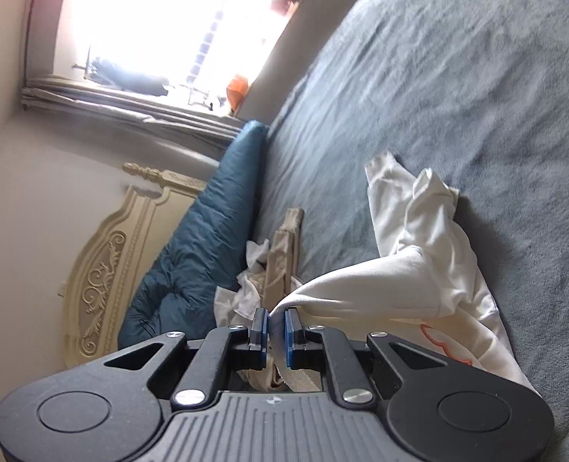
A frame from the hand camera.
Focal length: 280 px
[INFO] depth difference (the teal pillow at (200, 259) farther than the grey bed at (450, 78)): 69 centimeters
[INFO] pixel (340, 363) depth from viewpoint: 7 centimeters
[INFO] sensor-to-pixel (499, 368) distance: 20 centimeters
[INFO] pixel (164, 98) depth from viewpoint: 193 centimeters
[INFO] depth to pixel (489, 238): 33 centimeters
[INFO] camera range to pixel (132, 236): 151 centimeters
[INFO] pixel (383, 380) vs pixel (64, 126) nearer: pixel (383, 380)
